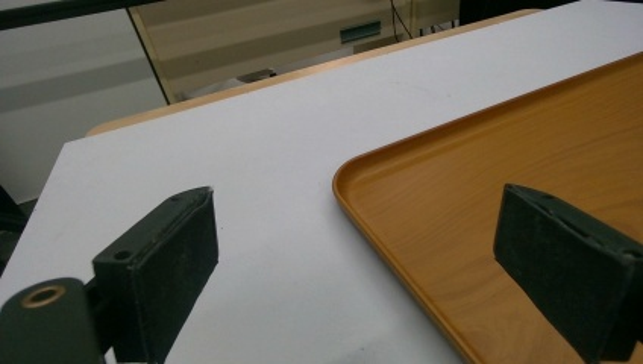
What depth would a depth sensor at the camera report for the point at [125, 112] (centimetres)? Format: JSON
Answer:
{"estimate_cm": 121.9}
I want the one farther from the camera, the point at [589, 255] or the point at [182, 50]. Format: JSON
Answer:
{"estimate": "point at [182, 50]"}
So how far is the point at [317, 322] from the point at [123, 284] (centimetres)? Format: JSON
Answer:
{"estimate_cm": 10.6}
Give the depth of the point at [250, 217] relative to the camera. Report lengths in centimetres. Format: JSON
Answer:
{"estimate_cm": 21.4}
